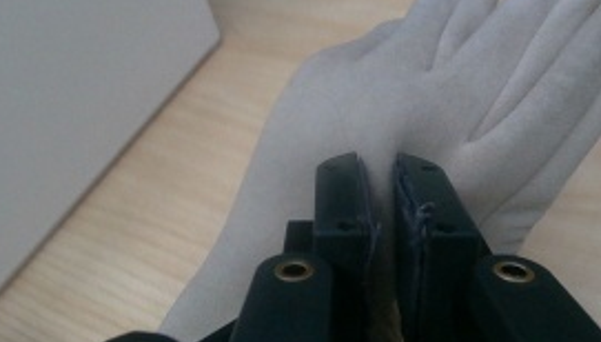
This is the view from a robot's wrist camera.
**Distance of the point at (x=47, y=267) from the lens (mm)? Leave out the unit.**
245

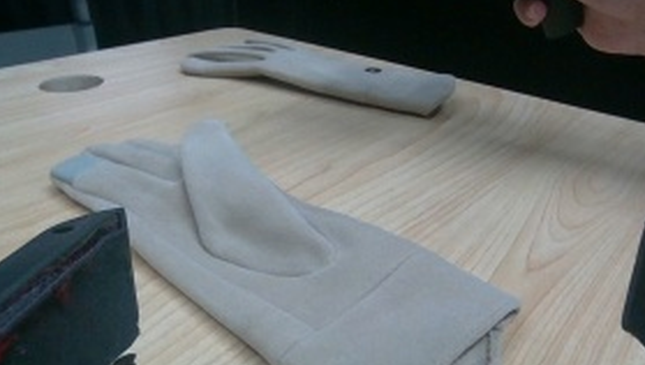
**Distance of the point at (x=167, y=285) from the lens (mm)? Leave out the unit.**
203

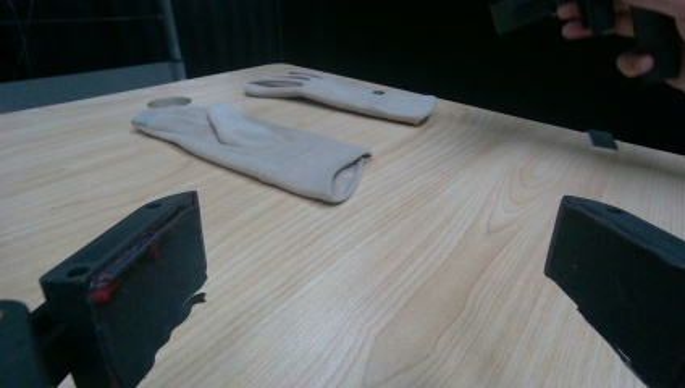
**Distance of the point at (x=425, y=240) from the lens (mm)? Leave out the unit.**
212

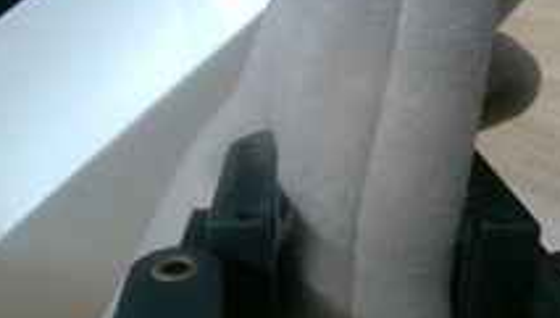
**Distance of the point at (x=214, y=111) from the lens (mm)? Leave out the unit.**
265

